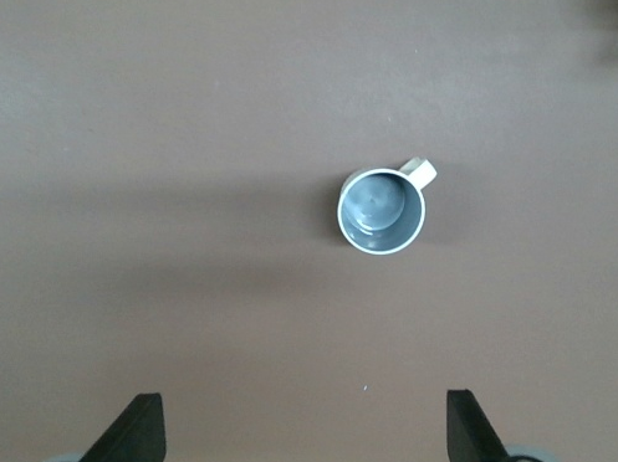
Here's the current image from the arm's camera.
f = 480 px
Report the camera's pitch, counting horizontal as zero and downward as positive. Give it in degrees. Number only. 78
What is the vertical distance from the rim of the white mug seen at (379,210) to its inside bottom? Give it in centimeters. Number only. 6.7
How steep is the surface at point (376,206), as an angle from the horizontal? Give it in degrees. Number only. 4
